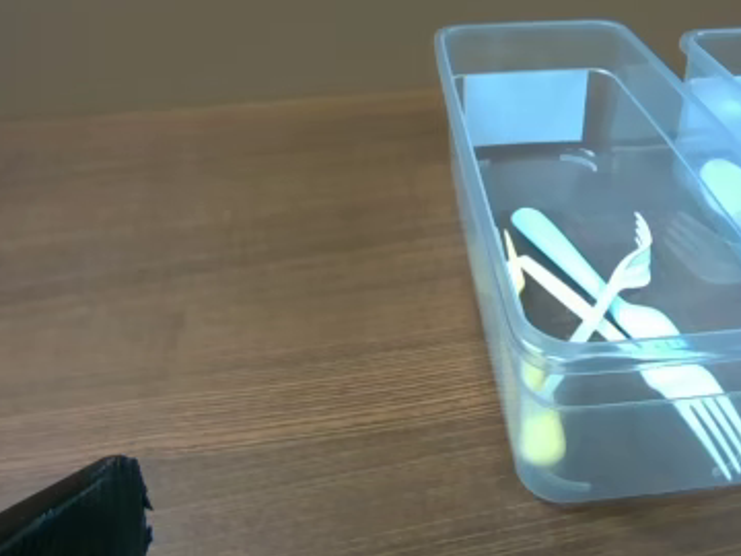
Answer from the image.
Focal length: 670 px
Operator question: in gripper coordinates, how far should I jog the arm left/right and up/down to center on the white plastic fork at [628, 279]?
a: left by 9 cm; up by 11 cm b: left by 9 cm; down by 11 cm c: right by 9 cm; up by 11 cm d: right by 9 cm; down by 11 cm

d

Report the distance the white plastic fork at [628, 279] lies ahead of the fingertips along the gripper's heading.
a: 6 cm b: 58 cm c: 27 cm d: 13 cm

c

